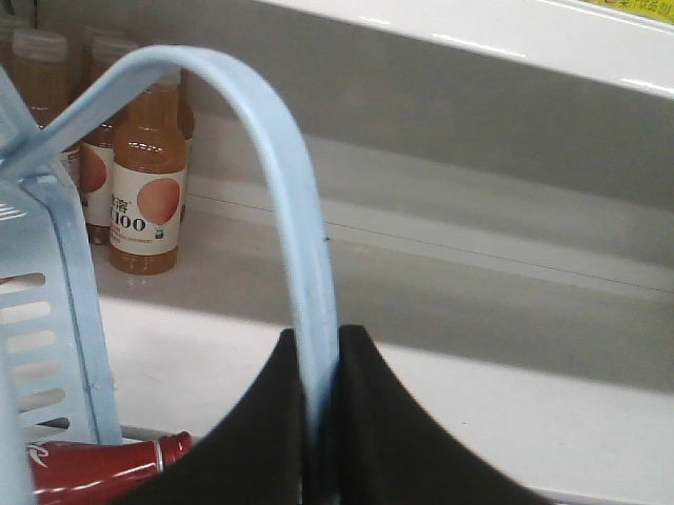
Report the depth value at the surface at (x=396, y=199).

~64.5 cm.

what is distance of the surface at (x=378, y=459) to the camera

~6.6 cm.

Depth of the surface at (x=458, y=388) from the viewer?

~45.4 cm.

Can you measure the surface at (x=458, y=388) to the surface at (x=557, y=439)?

~8.5 cm.

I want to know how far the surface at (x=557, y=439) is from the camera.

~42.5 cm.

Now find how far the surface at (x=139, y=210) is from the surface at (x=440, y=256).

~38.4 cm.

